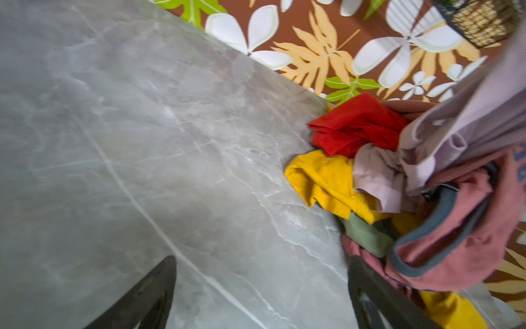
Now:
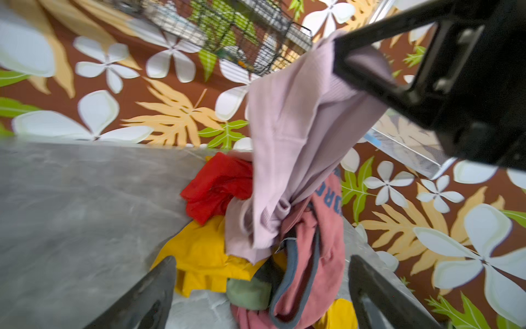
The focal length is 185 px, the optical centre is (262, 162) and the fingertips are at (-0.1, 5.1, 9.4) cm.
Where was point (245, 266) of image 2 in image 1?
[370, 209]
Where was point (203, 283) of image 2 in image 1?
[326, 203]
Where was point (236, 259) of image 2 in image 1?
[362, 198]
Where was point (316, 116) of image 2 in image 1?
out of view
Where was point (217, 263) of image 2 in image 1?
[344, 191]
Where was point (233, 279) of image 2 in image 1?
[355, 214]
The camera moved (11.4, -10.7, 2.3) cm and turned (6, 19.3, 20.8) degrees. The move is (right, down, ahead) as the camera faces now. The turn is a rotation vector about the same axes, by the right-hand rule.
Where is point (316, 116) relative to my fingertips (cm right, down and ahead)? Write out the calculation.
Same point in image 1: out of view, so can't triangulate
Estimated depth ≈ 14.9 cm
Right of the camera ≈ 4.4 cm
Down from the camera ≈ -3.5 cm
From the fingertips = (right, down, depth) - fingertips = (4.4, -3.5, 14.9) - (-0.1, 5.1, 9.4) = (4.5, -8.6, 5.5) cm
If I closed now, would that point be between the fingertips? no
